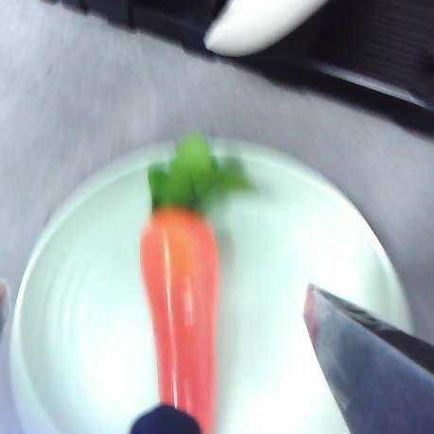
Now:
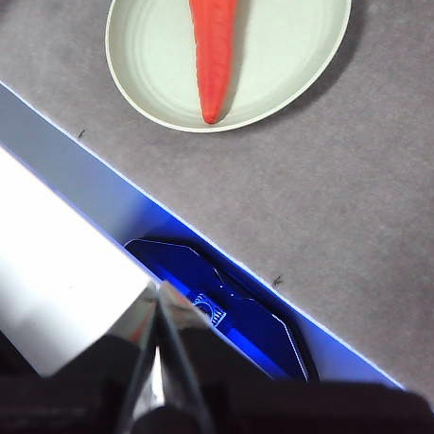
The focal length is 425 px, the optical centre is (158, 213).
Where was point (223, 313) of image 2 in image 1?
out of view
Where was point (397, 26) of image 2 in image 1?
out of view
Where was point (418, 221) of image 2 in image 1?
out of view
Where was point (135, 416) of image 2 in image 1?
on the gripper
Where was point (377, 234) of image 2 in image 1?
out of view
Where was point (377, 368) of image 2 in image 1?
out of view
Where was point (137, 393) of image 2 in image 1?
on the gripper
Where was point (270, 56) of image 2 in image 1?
[279, 376]
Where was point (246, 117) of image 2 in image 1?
out of view
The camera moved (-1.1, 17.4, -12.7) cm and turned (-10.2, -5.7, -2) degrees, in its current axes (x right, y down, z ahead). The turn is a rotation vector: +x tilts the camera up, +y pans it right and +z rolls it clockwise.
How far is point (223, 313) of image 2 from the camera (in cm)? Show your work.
Same point in image 1: out of view, so can't triangulate
Estimated depth ≈ 93.0 cm
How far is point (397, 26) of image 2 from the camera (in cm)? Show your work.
Same point in image 1: out of view, so can't triangulate
Estimated depth ≈ 32.3 cm
